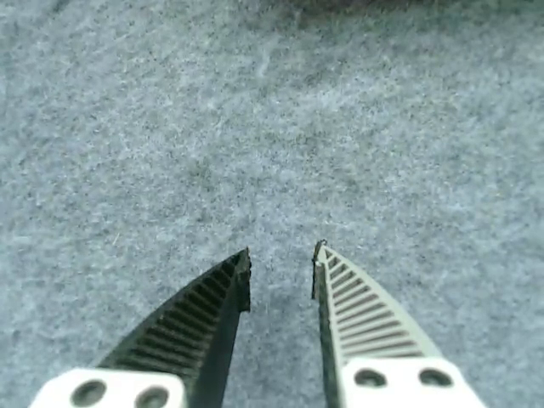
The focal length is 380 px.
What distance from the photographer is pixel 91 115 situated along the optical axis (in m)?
0.149

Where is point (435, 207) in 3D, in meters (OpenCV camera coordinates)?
(0.056, 0.001, 0.131)

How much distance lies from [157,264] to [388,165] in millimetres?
90

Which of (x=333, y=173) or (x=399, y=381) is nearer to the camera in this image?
(x=399, y=381)

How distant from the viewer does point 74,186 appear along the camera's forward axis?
147 millimetres

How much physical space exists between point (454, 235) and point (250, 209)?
70mm

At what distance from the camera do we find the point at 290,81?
14.1 cm

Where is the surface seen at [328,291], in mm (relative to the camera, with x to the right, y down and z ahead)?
(15, 22, 98)

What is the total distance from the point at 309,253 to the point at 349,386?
7.0 cm

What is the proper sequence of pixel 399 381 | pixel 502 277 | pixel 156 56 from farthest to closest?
1. pixel 156 56
2. pixel 502 277
3. pixel 399 381

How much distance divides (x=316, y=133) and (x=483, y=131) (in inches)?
2.23

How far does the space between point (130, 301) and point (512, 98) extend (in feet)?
0.500

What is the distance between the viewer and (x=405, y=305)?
0.129 metres

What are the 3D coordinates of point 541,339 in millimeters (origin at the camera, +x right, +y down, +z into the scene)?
(87, 44, 124)

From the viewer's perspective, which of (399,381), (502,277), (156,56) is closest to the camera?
(399,381)

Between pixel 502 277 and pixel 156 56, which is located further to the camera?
pixel 156 56

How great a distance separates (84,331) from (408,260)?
11.9cm

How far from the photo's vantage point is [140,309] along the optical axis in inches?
5.52

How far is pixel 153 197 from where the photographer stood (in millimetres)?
143

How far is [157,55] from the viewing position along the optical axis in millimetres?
148

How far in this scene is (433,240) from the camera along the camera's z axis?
130 mm

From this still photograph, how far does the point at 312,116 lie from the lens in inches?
5.47

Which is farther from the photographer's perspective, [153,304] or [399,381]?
[153,304]
